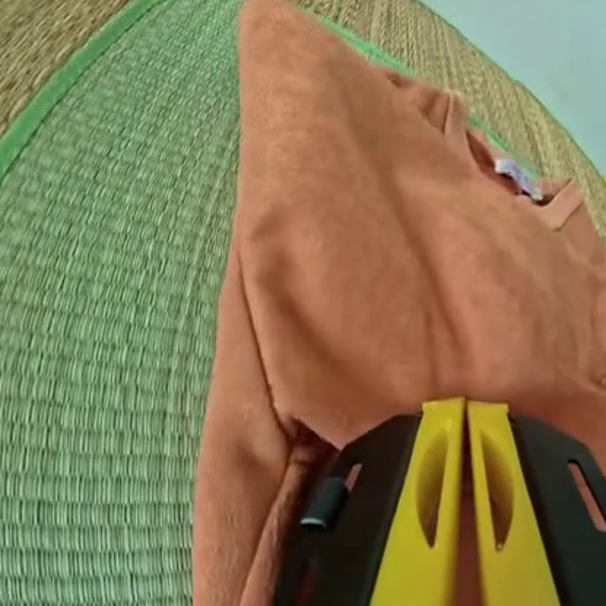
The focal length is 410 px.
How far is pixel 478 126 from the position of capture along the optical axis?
1.567 feet

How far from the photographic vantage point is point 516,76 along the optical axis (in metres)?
0.711

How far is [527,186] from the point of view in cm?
44.7

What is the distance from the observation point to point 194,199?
0.741 feet

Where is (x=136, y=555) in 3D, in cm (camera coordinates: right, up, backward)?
(-6.9, -8.3, -13.2)

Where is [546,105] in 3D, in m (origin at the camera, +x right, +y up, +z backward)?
(0.467, 0.461, -0.748)

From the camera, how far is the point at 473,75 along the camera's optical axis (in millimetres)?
577

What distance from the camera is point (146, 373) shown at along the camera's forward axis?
0.560 feet

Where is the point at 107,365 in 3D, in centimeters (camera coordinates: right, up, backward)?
(-8.1, -2.0, -16.5)

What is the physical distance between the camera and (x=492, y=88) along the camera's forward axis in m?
0.598

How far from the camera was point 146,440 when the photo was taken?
6.18 inches

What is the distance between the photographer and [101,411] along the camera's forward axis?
15.5 cm
